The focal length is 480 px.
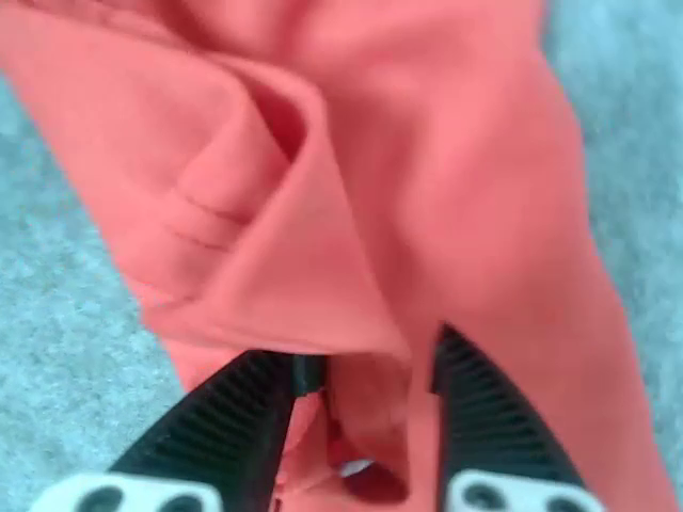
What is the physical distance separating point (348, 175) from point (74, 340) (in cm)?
9.5

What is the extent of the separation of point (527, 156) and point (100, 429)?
15.2 cm

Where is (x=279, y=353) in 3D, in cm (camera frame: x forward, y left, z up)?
(11.6, 1.7, -2.3)

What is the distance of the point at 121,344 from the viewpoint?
14.3 centimetres

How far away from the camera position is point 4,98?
0.12m

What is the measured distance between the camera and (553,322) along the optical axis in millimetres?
136

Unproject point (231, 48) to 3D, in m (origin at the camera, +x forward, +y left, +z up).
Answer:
(0.116, 0.029, 0.050)

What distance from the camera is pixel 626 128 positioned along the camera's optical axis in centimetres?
12.6

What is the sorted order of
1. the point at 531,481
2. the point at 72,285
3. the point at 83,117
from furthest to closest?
the point at 72,285, the point at 83,117, the point at 531,481

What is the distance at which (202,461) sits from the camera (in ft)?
0.27

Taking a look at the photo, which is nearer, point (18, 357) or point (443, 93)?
point (443, 93)

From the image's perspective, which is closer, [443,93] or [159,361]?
[443,93]

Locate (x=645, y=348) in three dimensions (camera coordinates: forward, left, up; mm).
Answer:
(152, -92, -29)

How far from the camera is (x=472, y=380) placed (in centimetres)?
10.5

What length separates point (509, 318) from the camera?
135 mm

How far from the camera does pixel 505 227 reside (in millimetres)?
128

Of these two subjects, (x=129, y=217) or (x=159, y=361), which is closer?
(x=129, y=217)

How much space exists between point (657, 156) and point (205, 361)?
136 mm

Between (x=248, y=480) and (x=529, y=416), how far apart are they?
0.05m

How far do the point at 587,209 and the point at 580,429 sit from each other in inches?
2.63

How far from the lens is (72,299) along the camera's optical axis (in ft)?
0.45

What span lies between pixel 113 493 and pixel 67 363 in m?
0.09

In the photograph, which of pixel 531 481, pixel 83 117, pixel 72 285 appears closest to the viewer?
pixel 531 481
